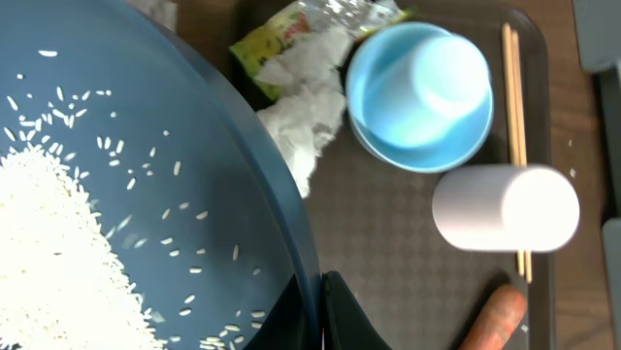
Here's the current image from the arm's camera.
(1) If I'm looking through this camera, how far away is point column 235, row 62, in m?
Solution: 0.271 meters.
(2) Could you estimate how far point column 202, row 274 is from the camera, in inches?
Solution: Maybe 5.2 inches.
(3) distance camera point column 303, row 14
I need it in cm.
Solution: The depth is 26.4 centimeters.
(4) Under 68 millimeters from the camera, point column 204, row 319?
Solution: Nope
